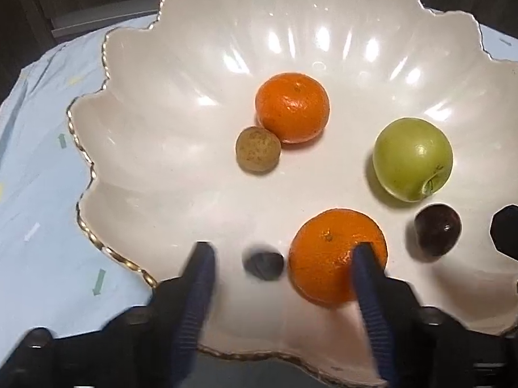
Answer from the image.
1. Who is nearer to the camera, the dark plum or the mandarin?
the dark plum
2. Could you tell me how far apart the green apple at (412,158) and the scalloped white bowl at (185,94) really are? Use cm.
about 15.0 cm
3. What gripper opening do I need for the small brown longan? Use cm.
about 2.7 cm
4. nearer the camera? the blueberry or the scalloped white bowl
the blueberry
